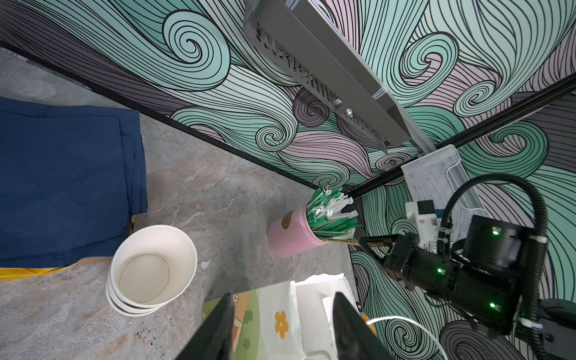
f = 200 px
Which is farther out, the spot at pixel (161,267) or the spot at pixel (174,319)?
the spot at pixel (174,319)
Which is farther out, the spot at pixel (56,50) or the spot at pixel (115,287)?
the spot at pixel (56,50)
Which is farther out, the spot at pixel (240,258) or the spot at pixel (476,191)?
the spot at pixel (476,191)
Work out how far the spot at pixel (173,39) is from the camera's viewpoint. A rough figure will do.
0.41 m
